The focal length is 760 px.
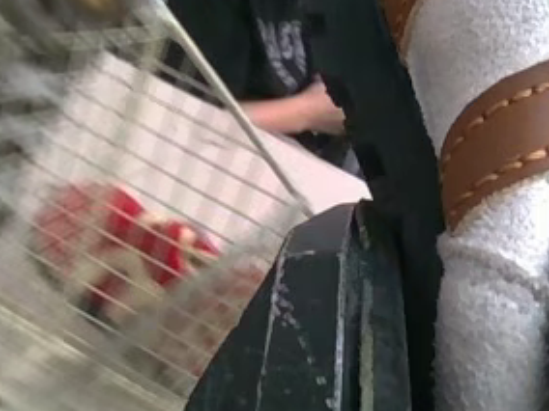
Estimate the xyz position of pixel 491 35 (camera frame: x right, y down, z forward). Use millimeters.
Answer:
(22, -17, 76)

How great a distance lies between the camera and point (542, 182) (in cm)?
7.2

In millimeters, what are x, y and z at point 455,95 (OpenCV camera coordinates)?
(18, -11, 77)

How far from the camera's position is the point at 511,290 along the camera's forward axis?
0.224 ft

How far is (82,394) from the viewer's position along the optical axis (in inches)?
13.92

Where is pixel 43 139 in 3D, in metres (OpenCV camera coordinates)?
(-0.070, -0.020, 0.246)

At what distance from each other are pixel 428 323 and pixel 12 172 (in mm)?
187

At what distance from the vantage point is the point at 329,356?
63 mm

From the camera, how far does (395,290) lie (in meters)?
0.075

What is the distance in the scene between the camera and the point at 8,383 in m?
0.344

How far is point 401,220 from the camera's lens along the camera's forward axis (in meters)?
0.088

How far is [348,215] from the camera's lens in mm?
84

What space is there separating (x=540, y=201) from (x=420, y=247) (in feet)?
0.057

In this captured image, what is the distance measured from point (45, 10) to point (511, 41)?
0.478 ft

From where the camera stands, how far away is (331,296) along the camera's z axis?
6.9 centimetres

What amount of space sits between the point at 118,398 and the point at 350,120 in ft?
0.952
